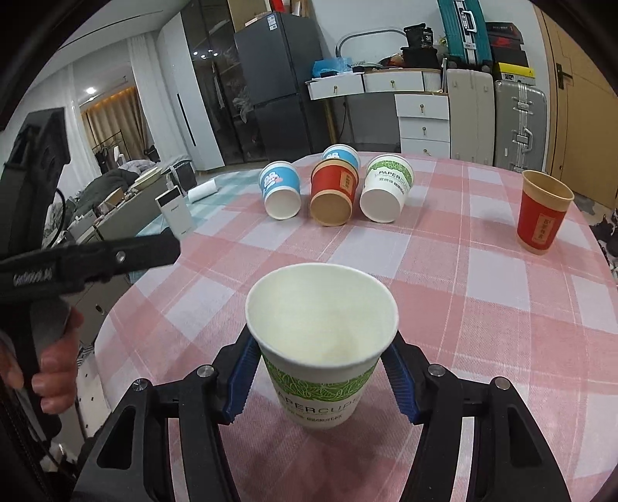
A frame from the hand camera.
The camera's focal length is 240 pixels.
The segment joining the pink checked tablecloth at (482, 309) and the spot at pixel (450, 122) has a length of 59.8 inches.
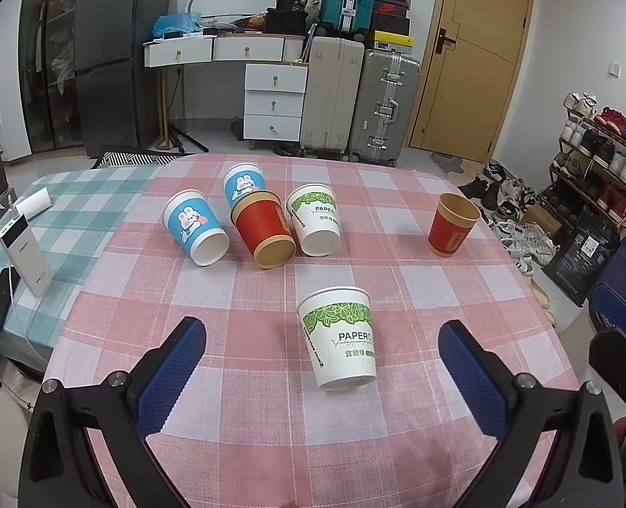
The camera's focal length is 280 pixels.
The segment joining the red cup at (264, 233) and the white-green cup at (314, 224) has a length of 2.6 inches.
